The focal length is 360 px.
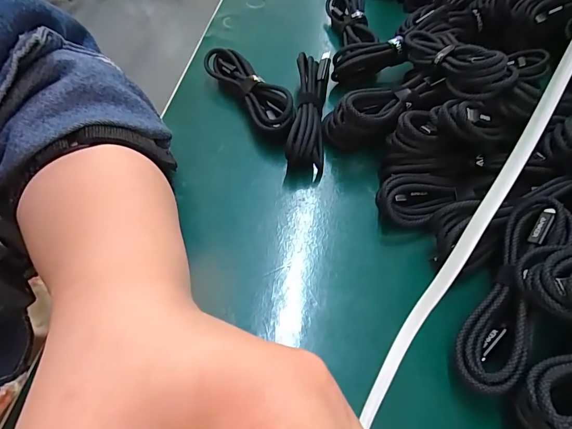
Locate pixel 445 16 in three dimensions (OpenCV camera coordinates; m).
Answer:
(0.139, -0.172, 0.310)

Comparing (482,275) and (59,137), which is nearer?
(59,137)

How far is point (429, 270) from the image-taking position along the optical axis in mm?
221

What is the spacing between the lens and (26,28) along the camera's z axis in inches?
7.05

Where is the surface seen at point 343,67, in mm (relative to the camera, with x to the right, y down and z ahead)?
(49, -125, 303)

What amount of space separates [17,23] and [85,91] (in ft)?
0.135

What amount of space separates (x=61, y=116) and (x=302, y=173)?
0.153 meters

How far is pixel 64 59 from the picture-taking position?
18.7 cm

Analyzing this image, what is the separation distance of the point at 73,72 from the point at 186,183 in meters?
0.097

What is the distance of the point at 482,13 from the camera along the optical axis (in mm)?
338

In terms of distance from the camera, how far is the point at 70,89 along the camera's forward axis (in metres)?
0.185

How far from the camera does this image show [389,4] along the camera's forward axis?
41.9 cm

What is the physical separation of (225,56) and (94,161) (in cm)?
17.9

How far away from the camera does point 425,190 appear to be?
0.790 ft

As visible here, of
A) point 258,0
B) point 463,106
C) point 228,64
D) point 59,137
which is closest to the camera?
point 59,137

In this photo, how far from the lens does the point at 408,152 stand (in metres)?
0.239

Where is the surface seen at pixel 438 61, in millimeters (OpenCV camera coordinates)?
(110, -110, 256)

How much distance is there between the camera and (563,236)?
185 mm

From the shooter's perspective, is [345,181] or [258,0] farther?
[258,0]

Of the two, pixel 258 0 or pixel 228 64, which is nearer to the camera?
pixel 228 64

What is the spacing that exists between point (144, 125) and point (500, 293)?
0.714 ft

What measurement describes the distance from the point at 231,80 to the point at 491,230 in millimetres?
228

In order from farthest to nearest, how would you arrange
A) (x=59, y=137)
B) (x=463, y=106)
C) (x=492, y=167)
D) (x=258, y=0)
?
(x=258, y=0) → (x=492, y=167) → (x=463, y=106) → (x=59, y=137)
